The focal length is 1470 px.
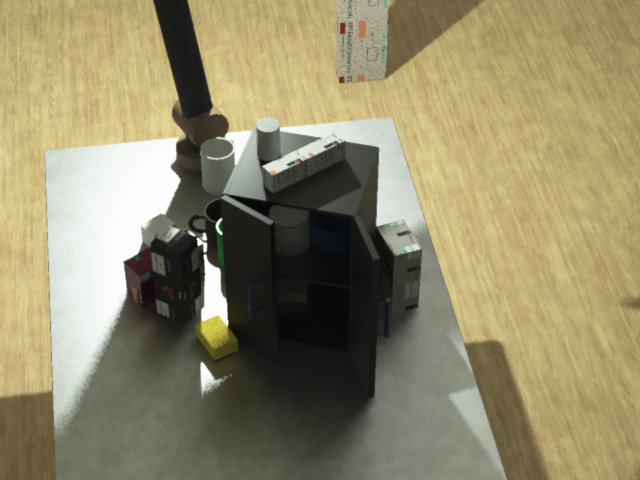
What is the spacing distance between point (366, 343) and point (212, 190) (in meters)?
0.709

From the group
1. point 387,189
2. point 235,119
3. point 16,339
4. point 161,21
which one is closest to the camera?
point 161,21

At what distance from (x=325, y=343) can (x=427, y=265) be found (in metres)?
0.332

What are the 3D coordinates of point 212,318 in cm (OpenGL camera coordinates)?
(-22.4, -16.4, -305.7)

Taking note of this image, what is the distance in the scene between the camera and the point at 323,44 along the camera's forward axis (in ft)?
16.026

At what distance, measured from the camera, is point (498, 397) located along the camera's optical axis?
147.48 inches

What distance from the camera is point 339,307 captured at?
123.11 inches

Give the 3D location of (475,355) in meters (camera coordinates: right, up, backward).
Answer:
(0.409, -0.304, -3.853)

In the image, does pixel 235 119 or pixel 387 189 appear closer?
pixel 387 189

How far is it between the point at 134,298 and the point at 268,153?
49.7 centimetres

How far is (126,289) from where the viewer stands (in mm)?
3161

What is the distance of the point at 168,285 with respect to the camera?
9.989 ft

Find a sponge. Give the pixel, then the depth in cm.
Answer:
[216,338], 301.5 cm

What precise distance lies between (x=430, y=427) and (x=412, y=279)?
0.339 meters

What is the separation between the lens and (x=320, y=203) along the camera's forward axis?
280.0cm

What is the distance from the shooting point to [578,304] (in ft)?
13.098

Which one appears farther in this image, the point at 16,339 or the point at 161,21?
the point at 16,339

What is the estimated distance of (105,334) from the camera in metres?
3.078

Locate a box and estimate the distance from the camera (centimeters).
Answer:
(399, 265), 302.8 centimeters
